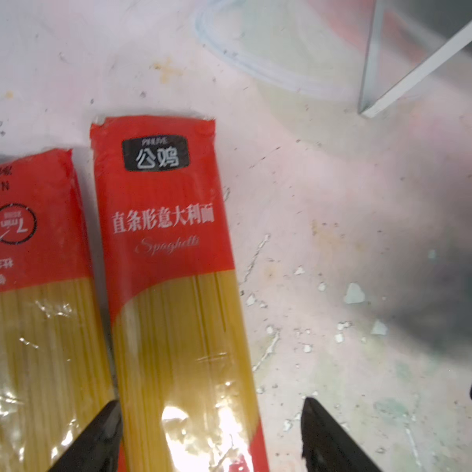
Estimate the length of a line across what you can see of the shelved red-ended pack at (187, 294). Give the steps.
Physical span ≈ 7.7 cm
Edges: (109, 303), (236, 289)
Apparent span = √((236 − 109)² + (303 − 289)²) = 128 px
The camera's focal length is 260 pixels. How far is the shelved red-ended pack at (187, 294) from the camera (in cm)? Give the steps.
Distance from the camera = focal length × physical span ÷ apparent span = 260 × 7.7 ÷ 128 = 15.6 cm
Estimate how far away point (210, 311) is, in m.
0.161
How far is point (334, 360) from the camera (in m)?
0.214
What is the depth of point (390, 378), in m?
0.225
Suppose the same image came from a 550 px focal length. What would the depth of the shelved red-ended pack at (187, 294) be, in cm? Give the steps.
Distance from the camera = focal length × physical span ÷ apparent span = 550 × 7.7 ÷ 128 = 33.1 cm
